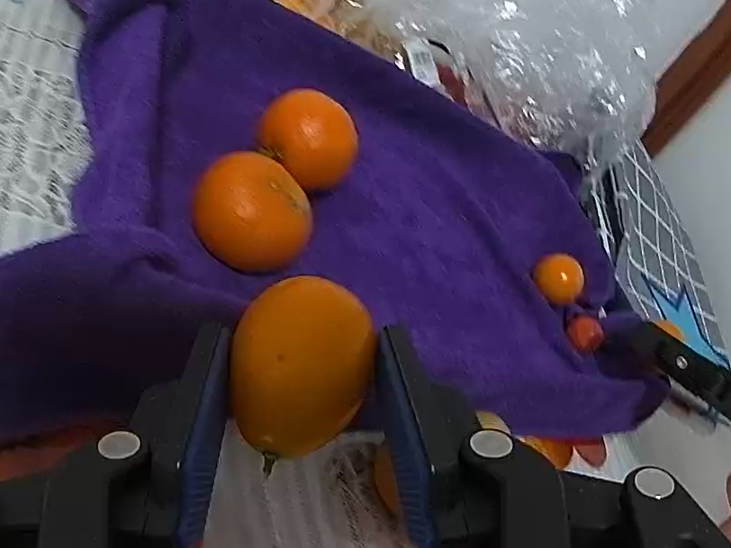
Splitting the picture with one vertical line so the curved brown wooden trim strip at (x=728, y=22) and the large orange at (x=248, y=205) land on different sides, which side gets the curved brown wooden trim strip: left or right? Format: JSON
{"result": "right"}
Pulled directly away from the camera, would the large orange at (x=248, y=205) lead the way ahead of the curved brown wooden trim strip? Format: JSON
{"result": "no"}
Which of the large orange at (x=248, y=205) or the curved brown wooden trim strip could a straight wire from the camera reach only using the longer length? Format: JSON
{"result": "the curved brown wooden trim strip"}
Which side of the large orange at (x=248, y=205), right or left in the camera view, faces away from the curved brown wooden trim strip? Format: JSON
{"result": "left"}
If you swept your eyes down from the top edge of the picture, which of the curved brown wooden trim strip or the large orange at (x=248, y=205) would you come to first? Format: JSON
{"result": "the curved brown wooden trim strip"}
